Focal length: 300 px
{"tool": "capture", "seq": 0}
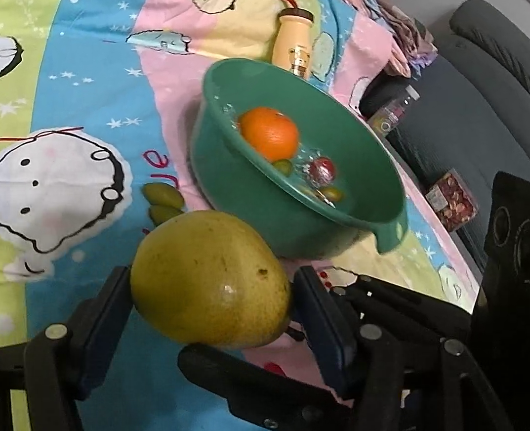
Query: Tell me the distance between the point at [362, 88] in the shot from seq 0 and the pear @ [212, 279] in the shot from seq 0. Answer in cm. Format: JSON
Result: {"answer_cm": 76.4}
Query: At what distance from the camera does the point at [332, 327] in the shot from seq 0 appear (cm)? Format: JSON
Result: {"answer_cm": 8.5}
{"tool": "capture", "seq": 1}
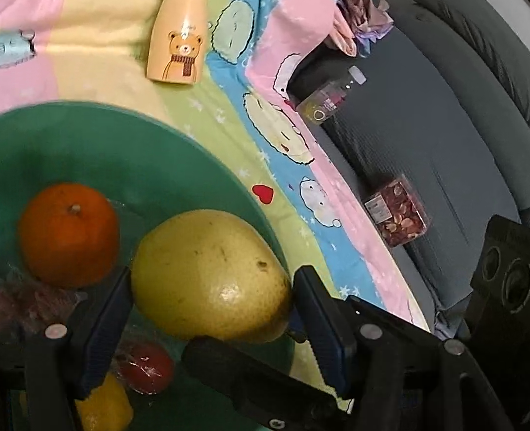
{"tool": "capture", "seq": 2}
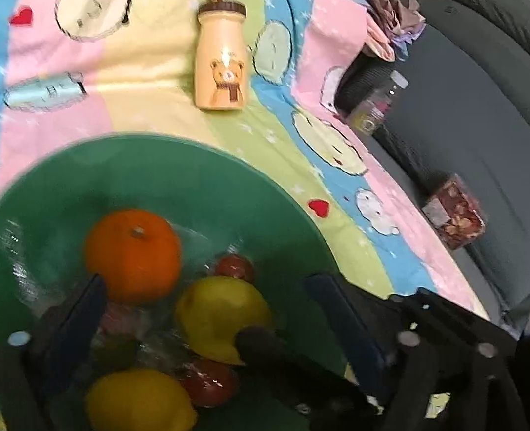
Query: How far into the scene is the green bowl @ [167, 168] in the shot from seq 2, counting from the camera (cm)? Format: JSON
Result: {"answer_cm": 20.2}
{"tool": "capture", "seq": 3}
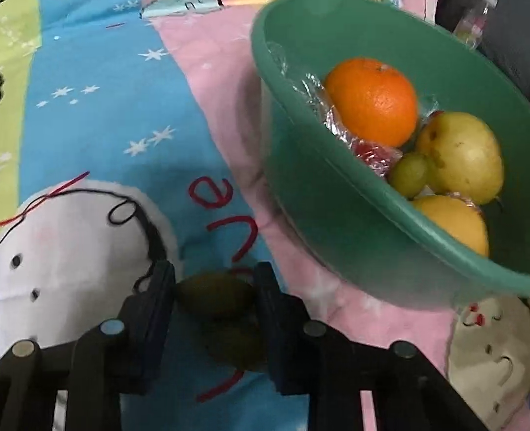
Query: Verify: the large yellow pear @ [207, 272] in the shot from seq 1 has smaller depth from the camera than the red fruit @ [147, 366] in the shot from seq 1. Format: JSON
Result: {"answer": true}
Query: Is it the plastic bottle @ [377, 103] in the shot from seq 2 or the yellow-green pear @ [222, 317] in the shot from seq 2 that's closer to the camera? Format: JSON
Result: {"answer": "yellow-green pear"}
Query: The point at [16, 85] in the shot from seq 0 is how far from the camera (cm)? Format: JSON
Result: {"answer_cm": 18.5}
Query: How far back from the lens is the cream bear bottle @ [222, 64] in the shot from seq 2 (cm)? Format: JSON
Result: {"answer_cm": 32.6}
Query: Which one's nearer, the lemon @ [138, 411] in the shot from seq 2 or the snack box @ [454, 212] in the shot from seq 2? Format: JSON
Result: {"answer": "lemon"}
